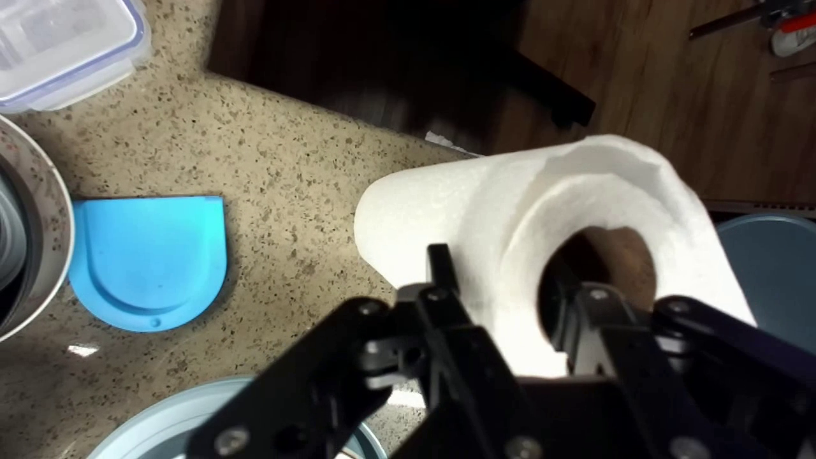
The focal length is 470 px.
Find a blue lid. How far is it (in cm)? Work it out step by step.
Pixel: (148, 263)
Edges: (145, 198), (149, 332)
Apparent size = √((149 - 145)² + (332 - 198)²) = 134 px
Physical size ≈ 10.1 cm
Depth = focal length · physical size / apparent size = 470 · 10.1 / 134 = 35.4 cm
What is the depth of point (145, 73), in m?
0.350
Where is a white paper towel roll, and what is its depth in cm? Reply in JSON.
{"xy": [553, 193], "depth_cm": 15.3}
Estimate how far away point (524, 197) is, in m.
0.152
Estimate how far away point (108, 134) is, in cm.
34.7
